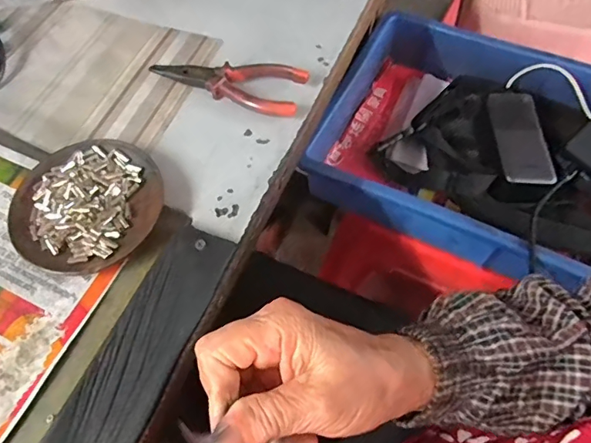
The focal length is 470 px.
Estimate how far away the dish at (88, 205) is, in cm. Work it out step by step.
Opposite edges: (9, 206), (162, 206)
Physical size across the line of sight ≈ 12.0 cm
Size in the image = 162 − 9 = 153 px
Depth = focal length × physical size / size in the image = 470 × 12.0 / 153 = 36.9 cm
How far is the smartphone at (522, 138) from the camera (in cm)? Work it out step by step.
Opposite edges: (508, 90), (532, 184)
Physical size across the line of sight ≈ 11.1 cm
Size in the image = √((532 − 508)² + (184 − 90)²) = 97 px
Depth = focal length × physical size / size in the image = 470 × 11.1 / 97 = 53.8 cm
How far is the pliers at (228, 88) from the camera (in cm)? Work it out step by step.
Opposite edges: (158, 74), (292, 102)
Physical size across the line of sight ≈ 12.7 cm
Size in the image = √((292 − 158)² + (102 − 74)²) = 137 px
Depth = focal length × physical size / size in the image = 470 × 12.7 / 137 = 43.6 cm
